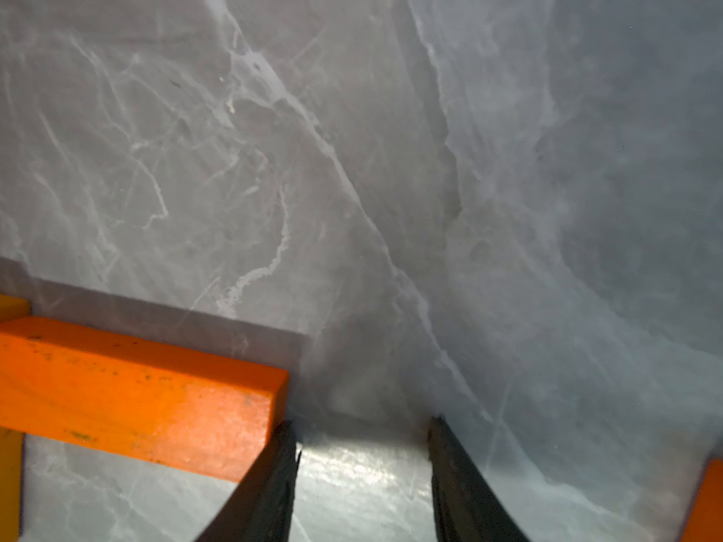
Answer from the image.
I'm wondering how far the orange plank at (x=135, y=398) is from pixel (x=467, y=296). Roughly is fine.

10 centimeters.

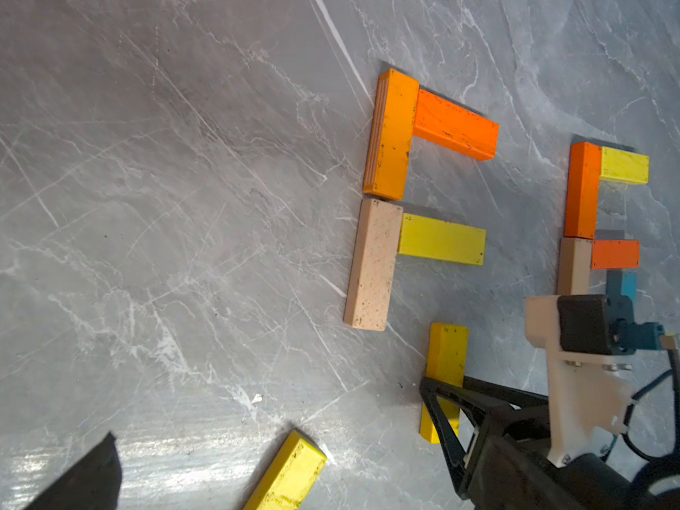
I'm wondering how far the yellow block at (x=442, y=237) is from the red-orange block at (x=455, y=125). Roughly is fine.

9 centimeters.

